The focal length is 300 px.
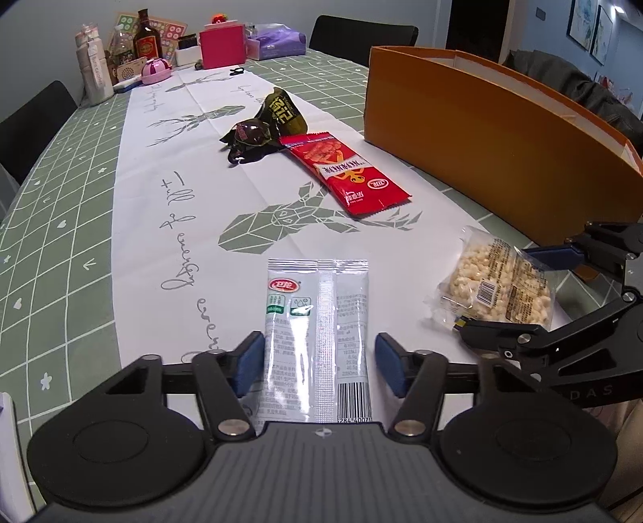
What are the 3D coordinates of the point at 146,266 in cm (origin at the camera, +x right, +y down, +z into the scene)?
(-13.3, -0.2, 19.9)

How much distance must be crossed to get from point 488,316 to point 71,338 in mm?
280

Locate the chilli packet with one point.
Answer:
(345,172)

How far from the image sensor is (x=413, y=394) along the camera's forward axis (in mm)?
74

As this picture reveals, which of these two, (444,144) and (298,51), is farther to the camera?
(298,51)

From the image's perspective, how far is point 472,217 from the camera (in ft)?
0.800

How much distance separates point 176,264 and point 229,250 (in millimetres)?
41

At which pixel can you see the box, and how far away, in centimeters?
(482, 133), 21.4 centimeters

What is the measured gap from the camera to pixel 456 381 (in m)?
0.086

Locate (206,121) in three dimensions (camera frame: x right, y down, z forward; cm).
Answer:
(-16.8, -21.4, 37.5)

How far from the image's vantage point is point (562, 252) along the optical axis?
0.159 meters

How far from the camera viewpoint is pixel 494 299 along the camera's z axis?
161 mm

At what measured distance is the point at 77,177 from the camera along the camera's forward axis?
296 millimetres

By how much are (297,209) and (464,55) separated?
36.7 cm

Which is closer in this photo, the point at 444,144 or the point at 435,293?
the point at 435,293

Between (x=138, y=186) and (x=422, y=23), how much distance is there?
151.3 cm

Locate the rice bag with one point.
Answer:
(498, 281)

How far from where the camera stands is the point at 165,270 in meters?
0.197

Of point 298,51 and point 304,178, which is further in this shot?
point 298,51

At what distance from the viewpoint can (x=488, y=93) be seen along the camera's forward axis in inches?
7.39

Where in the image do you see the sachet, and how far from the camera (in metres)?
(317,322), 0.161 metres

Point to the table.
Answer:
(60, 225)
